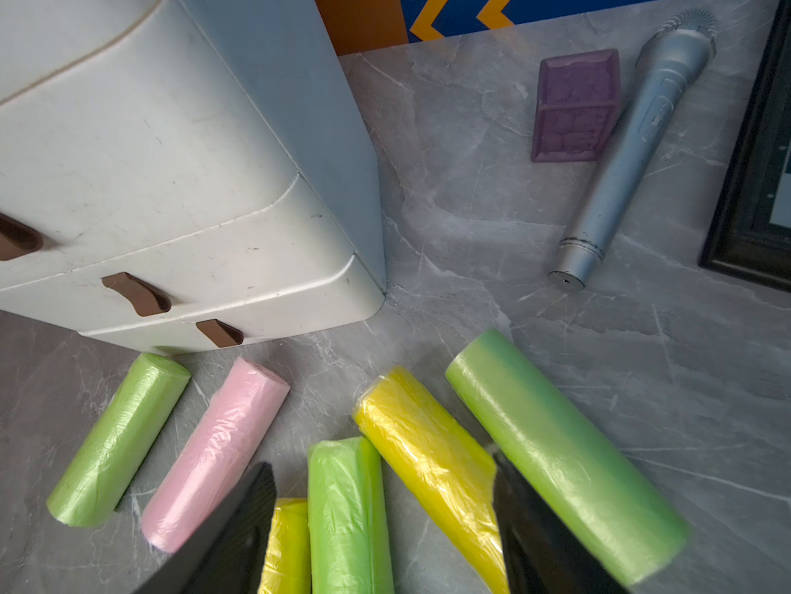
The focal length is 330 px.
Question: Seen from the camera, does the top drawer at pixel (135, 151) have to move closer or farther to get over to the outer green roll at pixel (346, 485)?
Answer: farther

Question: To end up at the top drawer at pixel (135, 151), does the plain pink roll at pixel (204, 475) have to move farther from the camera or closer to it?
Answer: closer

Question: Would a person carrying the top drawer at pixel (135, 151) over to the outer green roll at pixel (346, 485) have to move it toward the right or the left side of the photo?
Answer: right

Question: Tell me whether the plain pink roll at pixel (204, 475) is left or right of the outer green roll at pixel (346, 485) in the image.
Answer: left

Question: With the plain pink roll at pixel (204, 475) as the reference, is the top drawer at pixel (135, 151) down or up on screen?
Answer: up

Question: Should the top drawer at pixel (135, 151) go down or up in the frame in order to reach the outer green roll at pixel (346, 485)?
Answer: down

